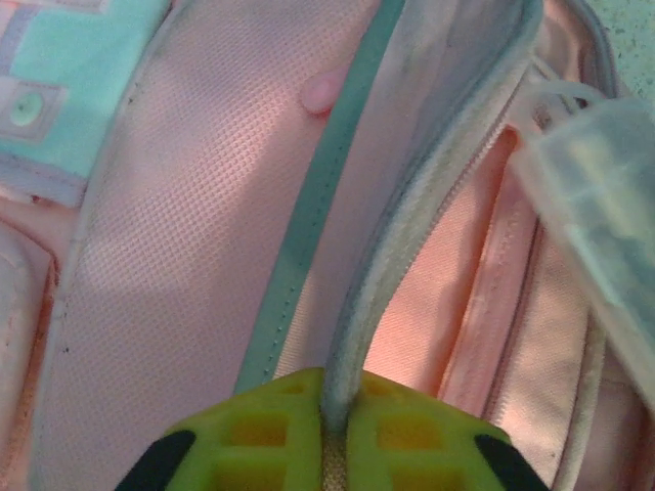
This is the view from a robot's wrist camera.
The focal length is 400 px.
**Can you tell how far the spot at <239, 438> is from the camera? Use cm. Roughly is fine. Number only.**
7

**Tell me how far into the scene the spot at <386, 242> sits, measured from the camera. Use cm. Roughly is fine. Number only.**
7

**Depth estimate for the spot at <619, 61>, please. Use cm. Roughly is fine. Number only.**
23

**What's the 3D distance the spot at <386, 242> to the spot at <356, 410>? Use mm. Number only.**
30

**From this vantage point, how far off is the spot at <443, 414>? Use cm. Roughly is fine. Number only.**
7

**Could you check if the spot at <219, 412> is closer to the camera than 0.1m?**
yes

